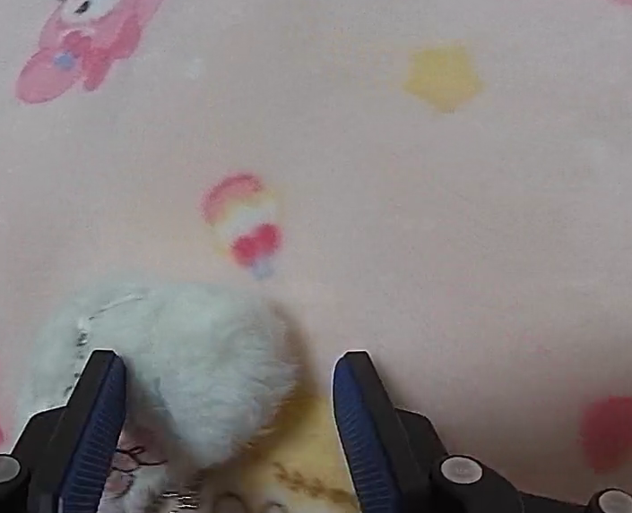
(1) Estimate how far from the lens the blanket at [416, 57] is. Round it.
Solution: 13 centimetres
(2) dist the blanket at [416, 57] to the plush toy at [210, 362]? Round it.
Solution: 9 centimetres
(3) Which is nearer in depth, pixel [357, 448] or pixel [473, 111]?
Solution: pixel [357, 448]
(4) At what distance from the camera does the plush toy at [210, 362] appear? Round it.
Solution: 12 centimetres
